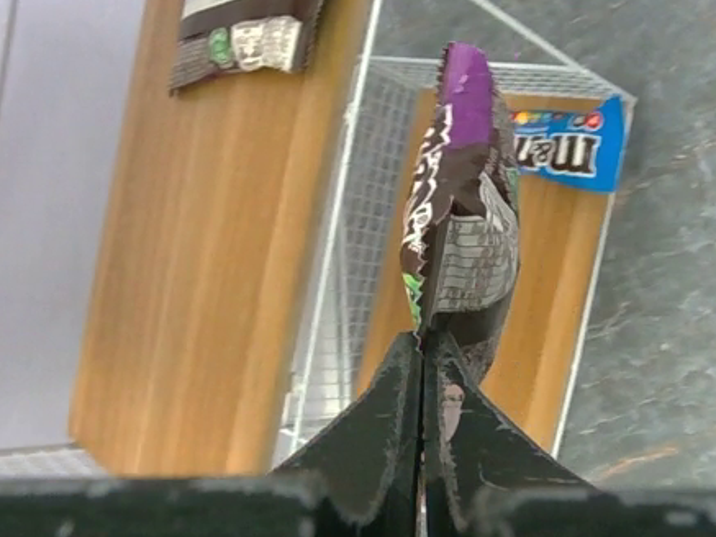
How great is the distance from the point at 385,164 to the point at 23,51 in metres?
0.291

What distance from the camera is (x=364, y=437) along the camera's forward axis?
90 millimetres

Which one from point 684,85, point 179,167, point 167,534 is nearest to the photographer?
point 167,534

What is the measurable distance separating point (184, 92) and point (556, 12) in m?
0.290

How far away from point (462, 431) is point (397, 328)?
0.498 meters

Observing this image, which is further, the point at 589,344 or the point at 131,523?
the point at 589,344

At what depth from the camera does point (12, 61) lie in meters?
0.547

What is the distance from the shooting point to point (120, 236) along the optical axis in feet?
1.406

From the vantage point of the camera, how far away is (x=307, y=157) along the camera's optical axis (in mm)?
314

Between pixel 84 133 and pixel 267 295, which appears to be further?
pixel 84 133

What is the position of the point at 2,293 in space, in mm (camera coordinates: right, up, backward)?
(-250, -18, -531)

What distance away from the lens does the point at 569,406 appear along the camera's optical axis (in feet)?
1.582

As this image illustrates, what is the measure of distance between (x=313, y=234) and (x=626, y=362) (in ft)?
0.839

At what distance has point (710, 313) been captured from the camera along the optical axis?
420 mm

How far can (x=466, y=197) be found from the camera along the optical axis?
0.139m

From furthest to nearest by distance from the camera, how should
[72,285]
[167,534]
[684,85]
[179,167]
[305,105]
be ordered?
[72,285], [684,85], [179,167], [305,105], [167,534]

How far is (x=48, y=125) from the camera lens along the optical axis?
1.849 ft

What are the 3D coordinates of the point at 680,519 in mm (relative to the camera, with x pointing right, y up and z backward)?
(15, -12, -31)

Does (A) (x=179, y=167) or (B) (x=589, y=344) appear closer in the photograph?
(A) (x=179, y=167)

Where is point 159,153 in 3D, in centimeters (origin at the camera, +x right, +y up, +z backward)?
(-10.8, 6.4, -40.5)

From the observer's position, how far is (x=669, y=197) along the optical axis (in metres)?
0.445

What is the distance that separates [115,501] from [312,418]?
588 millimetres

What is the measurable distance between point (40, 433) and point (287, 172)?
32.7 centimetres
